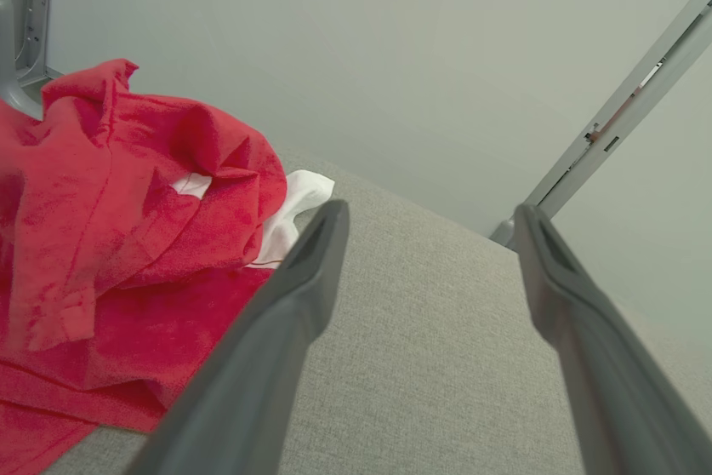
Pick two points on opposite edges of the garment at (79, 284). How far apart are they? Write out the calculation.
True size ≈ 17.2 cm
Opposite edges: (79, 72), (79, 437)
Size in the image = 437 - 72 = 365 px
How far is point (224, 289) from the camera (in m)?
0.242
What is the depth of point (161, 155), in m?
0.202
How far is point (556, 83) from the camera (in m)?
0.737
